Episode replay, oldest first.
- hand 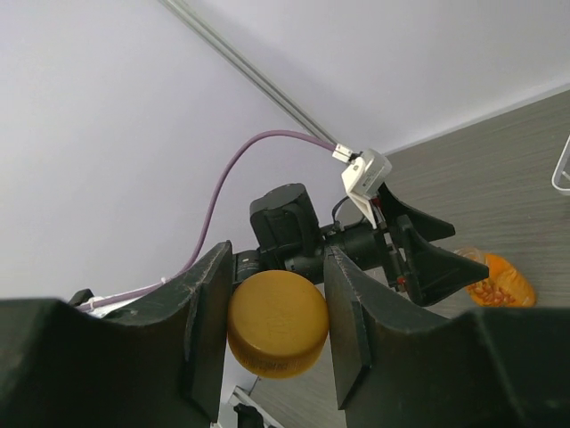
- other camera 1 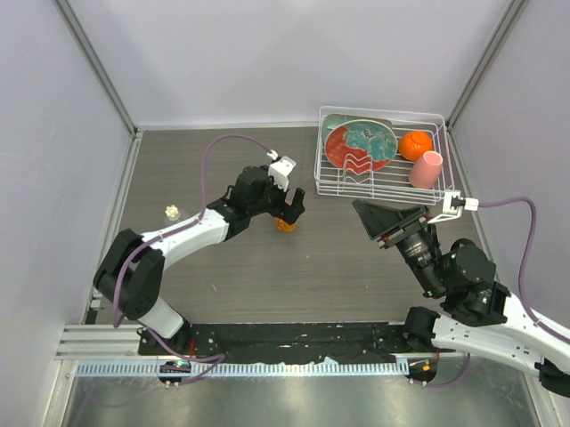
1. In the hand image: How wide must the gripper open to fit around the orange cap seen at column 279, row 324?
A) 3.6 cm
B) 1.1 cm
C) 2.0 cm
A) 3.6 cm
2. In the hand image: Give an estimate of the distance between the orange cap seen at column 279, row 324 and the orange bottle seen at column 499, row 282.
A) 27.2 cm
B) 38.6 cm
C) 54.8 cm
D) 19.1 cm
B) 38.6 cm
